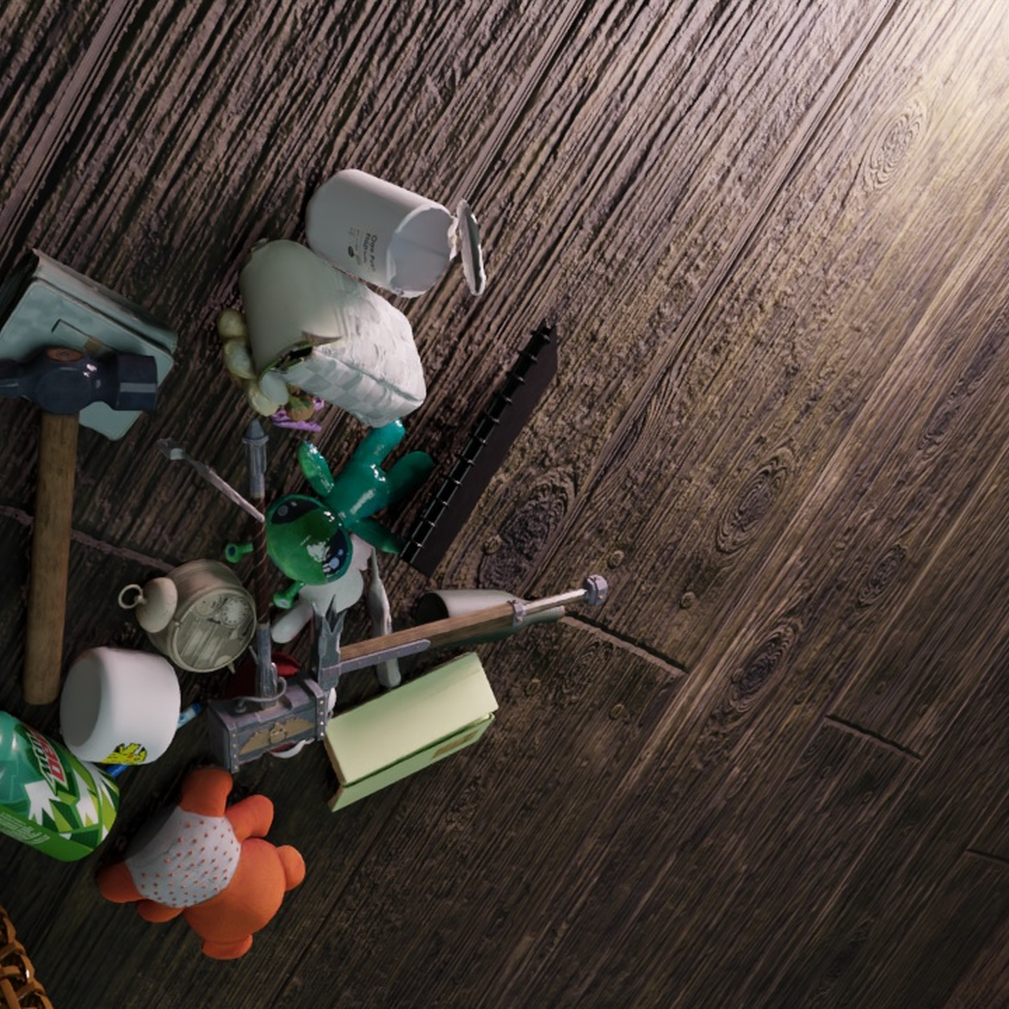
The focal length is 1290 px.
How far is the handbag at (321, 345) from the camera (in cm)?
100.8
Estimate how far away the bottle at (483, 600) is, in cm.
128.6
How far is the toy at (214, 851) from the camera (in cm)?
120.8
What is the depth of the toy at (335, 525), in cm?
111.4
